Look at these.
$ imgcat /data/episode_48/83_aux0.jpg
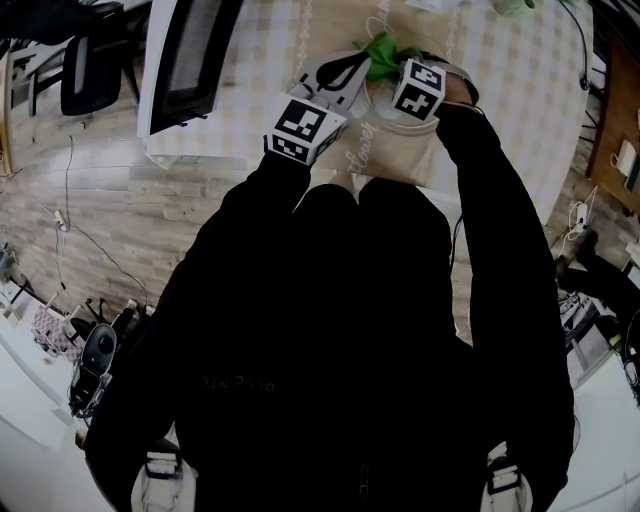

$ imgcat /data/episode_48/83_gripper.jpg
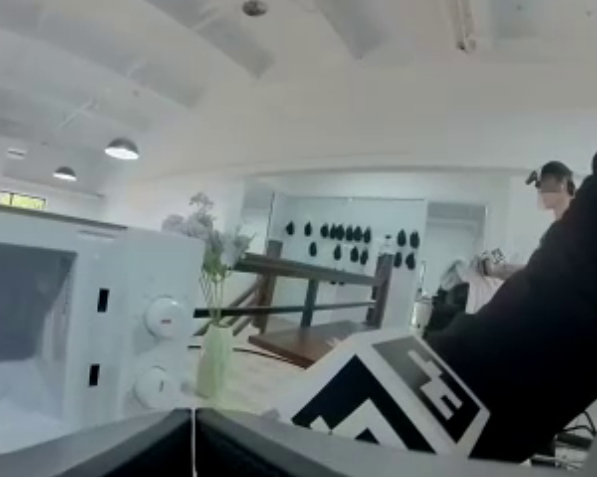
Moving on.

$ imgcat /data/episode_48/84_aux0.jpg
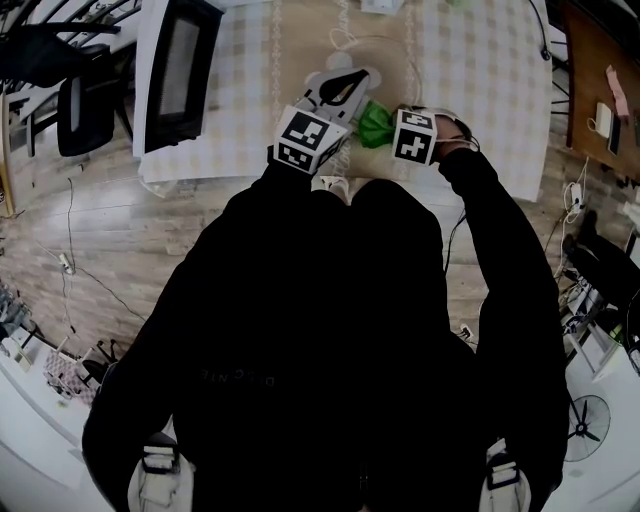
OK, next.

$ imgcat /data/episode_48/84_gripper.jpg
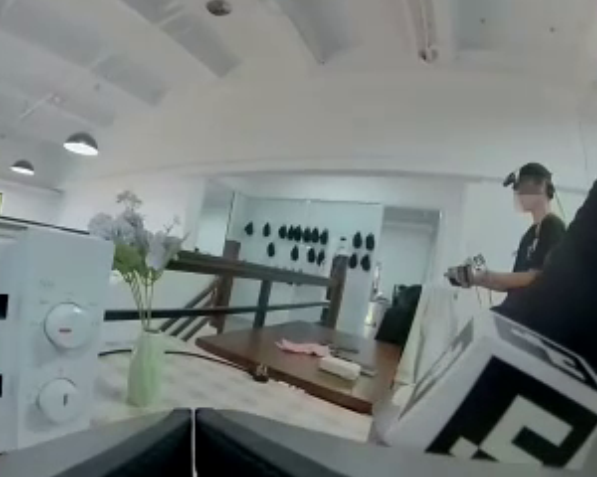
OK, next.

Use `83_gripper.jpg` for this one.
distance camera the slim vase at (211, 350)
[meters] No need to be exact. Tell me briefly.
About 0.5 m from the camera.
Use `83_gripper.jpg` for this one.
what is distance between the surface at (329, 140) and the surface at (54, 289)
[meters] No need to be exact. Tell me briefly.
roughly 3.6 m
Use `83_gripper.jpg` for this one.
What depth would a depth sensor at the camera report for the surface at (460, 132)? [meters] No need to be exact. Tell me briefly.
The surface at (460, 132) sits about 3.0 m away.
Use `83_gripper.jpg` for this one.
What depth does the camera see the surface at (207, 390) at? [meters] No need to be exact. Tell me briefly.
I'd say 0.4 m.
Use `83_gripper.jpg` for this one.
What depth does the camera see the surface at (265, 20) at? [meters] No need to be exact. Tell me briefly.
It's about 3.0 m away.
